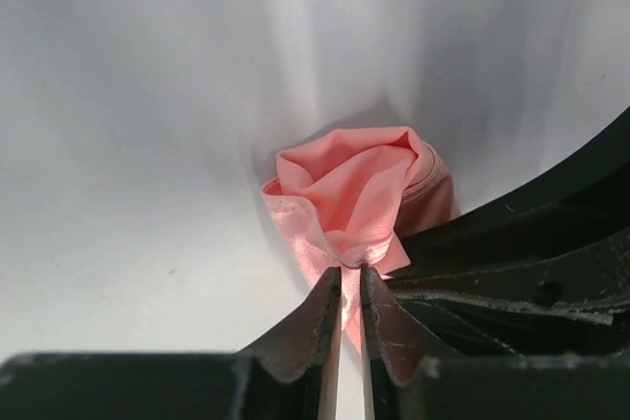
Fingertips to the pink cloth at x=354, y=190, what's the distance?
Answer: The fingertips are 3.3cm from the pink cloth at x=354, y=190.
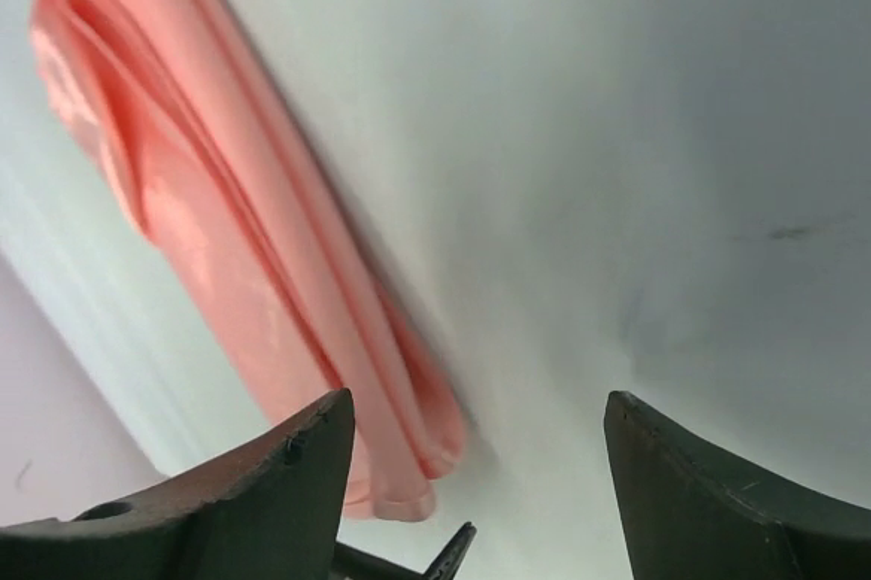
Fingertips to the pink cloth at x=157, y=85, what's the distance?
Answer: The fingertips are 17.5cm from the pink cloth at x=157, y=85.
